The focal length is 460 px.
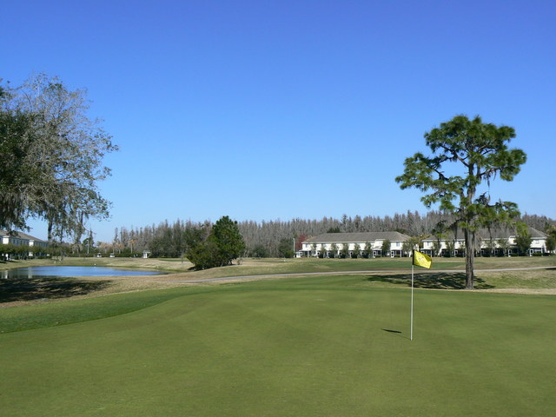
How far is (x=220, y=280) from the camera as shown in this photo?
4575 cm

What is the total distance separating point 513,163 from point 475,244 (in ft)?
22.6

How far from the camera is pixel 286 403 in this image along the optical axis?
7645 millimetres

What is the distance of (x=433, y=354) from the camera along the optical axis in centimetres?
1113

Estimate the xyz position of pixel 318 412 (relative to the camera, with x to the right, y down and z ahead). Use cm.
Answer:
(63, 320, 729)

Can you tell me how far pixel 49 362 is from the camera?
10258 millimetres

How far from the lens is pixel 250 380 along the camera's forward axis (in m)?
8.91

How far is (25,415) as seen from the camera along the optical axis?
23.2ft

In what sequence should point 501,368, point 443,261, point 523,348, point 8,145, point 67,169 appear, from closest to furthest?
point 501,368
point 523,348
point 8,145
point 67,169
point 443,261

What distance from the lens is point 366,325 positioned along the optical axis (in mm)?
14820

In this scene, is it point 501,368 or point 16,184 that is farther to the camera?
point 16,184

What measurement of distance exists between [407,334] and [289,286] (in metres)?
21.8

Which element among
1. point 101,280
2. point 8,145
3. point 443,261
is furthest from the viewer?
point 443,261

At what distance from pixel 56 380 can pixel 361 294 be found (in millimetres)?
17556

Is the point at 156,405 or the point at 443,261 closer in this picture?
the point at 156,405

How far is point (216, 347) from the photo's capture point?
38.3ft

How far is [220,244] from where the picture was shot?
72.1m

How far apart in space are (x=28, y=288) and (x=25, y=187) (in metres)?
11.8

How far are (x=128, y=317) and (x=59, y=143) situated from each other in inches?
663

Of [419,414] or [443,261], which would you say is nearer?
[419,414]

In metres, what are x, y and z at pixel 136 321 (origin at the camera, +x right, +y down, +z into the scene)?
(-4.85, 3.86, 15.94)

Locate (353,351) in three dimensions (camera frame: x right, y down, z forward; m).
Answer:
(1.82, 3.47, 11.27)

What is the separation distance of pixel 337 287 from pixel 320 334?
19401mm
